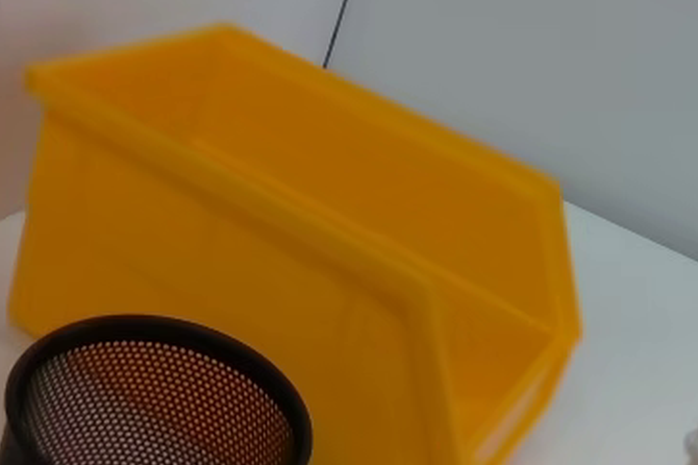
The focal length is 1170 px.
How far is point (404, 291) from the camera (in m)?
0.397
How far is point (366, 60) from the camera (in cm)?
90.2
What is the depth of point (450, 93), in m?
0.880
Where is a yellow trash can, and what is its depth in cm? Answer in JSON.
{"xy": [227, 187], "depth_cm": 42.1}
